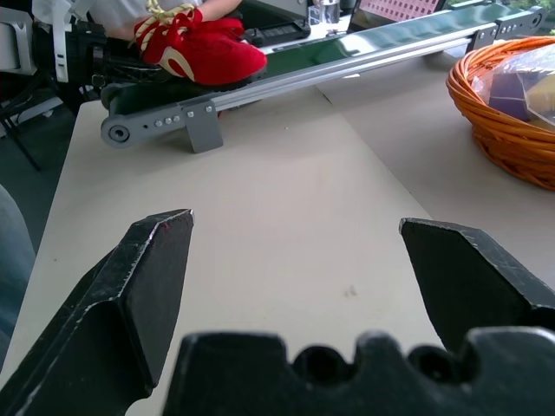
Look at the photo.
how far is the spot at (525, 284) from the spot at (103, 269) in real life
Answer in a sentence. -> The actual distance between the spot at (103, 269) and the spot at (525, 284) is close to 7.7 cm.
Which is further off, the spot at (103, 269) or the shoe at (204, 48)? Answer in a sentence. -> From the camera's viewpoint, the farther of the spot at (103, 269) and the shoe at (204, 48) is the shoe at (204, 48).
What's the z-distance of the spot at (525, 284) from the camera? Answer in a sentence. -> The depth of the spot at (525, 284) is 6.2 cm.
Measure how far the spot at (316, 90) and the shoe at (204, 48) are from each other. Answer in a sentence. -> The distance separating the spot at (316, 90) and the shoe at (204, 48) is roughly 22.6 cm.
